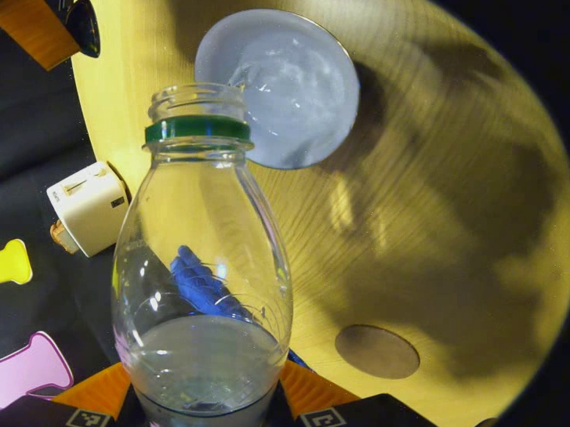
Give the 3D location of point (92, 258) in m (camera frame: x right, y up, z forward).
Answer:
(-0.456, -0.117, 0.465)

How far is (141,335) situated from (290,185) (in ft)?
0.555

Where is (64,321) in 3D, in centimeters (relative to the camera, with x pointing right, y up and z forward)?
(-43.0, -25.0, 31.5)

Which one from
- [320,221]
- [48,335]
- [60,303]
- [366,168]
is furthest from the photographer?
[60,303]

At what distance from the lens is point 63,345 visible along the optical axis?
0.274m

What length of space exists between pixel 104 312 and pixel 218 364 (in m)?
0.499

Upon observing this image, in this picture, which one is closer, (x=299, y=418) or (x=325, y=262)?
(x=299, y=418)

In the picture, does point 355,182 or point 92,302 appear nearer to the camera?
point 355,182

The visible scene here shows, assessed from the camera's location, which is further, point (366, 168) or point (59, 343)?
point (59, 343)

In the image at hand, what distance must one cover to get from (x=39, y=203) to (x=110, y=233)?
224 millimetres

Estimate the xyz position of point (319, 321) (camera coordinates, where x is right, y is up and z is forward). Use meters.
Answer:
(0.049, -0.139, 0.270)

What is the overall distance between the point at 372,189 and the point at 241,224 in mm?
119

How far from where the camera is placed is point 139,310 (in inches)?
2.36

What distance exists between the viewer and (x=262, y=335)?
0.072 meters

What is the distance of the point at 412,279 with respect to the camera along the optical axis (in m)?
0.169

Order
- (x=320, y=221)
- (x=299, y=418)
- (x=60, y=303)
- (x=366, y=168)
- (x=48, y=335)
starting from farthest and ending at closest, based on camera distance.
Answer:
(x=60, y=303)
(x=48, y=335)
(x=320, y=221)
(x=366, y=168)
(x=299, y=418)

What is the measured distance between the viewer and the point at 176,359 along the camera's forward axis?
59mm

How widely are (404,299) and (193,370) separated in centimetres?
17.7

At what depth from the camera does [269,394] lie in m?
0.076

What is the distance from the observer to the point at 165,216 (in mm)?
65

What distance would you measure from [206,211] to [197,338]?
1.70 inches

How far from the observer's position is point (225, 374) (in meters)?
0.064

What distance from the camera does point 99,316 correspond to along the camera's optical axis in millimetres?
363
